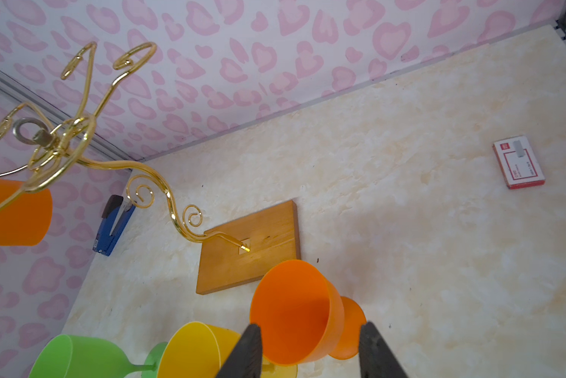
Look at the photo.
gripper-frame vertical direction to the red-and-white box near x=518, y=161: down
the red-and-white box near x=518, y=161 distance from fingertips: 40 centimeters
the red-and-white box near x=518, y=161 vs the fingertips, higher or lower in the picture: higher
